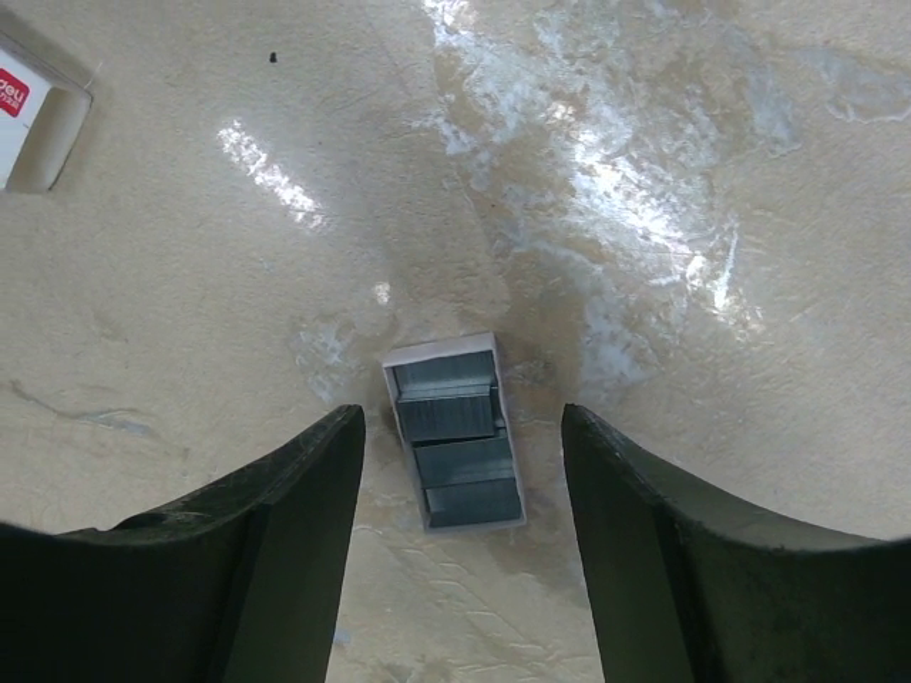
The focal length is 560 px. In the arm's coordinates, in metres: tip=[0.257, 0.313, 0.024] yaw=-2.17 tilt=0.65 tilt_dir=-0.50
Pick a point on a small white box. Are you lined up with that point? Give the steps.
Small white box: pixel (43, 106)
Going straight down, the gripper lands at: (461, 417)
Error right in the image: about -0.100 m
Error up in the image: about 0.079 m
Image right, in the arm's axes = (cos(yaw), sin(yaw)) = (cos(-2.17), sin(-2.17)) = (-0.564, -0.826)
Image up, in the arm's axes = (-sin(yaw), cos(yaw)) = (0.826, -0.564)
Move = error right * image right + error up * image up = -0.100 * (-0.564, -0.826) + 0.079 * (0.826, -0.564) = (0.122, 0.038) m
Target = tip + move = (0.257, 0.313) + (0.122, 0.038) = (0.379, 0.351) m
Distance to move = sqrt(0.122^2 + 0.038^2) = 0.128 m
Lined up (within 0.02 m)? 0.128 >= 0.02, so no
